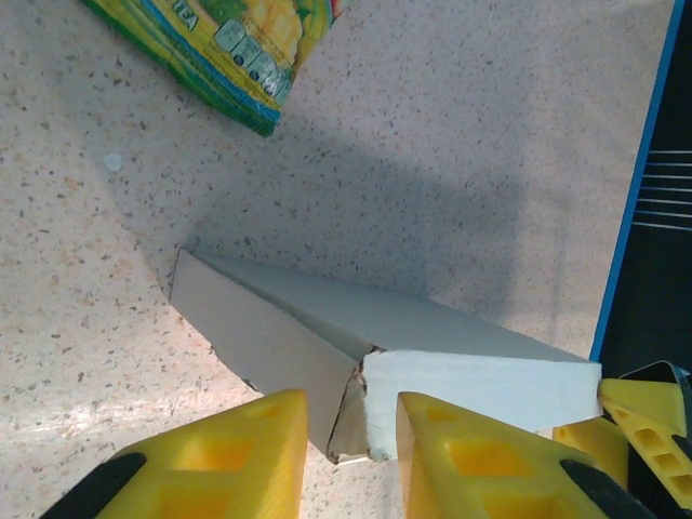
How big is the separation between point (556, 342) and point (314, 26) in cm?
48.2

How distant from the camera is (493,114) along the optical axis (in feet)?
1.13

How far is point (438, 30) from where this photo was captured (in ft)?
0.94

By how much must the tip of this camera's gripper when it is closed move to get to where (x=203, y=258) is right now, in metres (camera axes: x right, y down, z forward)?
(-0.066, -0.034, 0.099)

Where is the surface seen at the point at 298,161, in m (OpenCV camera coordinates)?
(-0.026, -0.054, 0.234)

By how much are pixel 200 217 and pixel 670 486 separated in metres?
0.27

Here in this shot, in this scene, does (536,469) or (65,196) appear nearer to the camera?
(536,469)

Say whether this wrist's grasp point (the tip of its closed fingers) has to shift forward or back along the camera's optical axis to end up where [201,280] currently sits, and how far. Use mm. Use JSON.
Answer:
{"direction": "forward", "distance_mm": 87}

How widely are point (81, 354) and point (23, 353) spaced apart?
21mm

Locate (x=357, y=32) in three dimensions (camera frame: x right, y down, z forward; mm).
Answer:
(7, -131, 243)

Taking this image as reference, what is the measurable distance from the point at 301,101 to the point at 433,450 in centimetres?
20.3

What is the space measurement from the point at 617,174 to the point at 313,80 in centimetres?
50.0

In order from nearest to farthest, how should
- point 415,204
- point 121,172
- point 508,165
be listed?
point 121,172
point 415,204
point 508,165

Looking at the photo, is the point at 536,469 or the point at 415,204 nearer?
the point at 536,469

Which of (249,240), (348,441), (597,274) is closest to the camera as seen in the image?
(348,441)

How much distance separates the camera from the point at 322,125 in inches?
9.43

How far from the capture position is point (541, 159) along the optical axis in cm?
41.1

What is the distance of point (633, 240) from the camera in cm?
65.5

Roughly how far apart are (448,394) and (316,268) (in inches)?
5.51

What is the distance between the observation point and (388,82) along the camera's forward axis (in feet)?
0.87

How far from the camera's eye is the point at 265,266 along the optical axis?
22.4cm

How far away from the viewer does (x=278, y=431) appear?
0.07m

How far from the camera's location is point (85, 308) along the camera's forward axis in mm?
179

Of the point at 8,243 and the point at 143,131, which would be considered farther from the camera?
the point at 143,131

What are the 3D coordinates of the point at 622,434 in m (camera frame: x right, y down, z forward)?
(0.172, 0.109, 0.260)

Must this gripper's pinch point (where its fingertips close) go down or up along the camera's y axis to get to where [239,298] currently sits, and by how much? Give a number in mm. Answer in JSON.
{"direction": "up", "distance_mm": 19}

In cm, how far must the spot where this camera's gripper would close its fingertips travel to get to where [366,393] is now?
1.4
